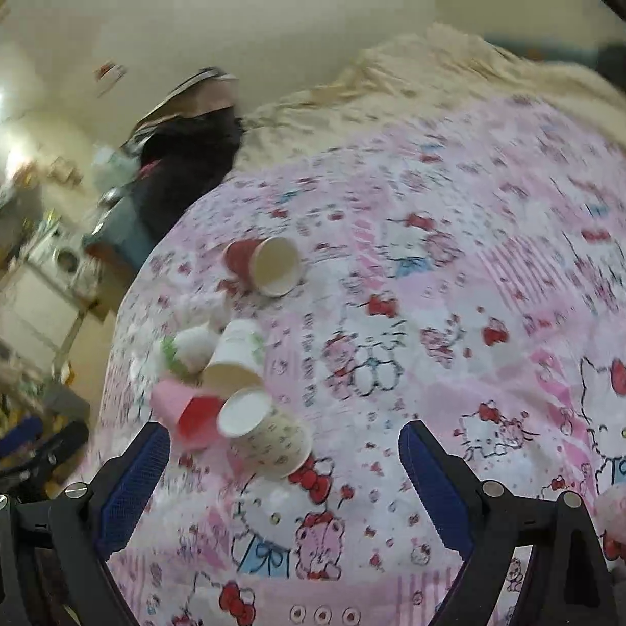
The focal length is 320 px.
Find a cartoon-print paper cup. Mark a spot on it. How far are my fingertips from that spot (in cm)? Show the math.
Where the fingertips would meet: pixel (286, 425), depth: about 12.9 cm
Cartoon-print paper cup: pixel (269, 266), depth: about 43.1 cm
Ahead = object depth - fingertip depth = 43.1 - 12.9 = 30.2 cm
Right of the fingertips: about -2.0 cm
Down from the fingertips: about -13.8 cm
Total distance = sqrt(ahead^2 + right^2 + down^2) = sqrt(30.2^2 + (-2.0)^2 + (-13.8)^2) = 33.3 cm
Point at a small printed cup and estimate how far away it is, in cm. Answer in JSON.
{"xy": [272, 443], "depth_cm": 25.9}
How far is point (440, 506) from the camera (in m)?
0.07
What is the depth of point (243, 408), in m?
0.27
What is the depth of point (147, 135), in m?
1.02
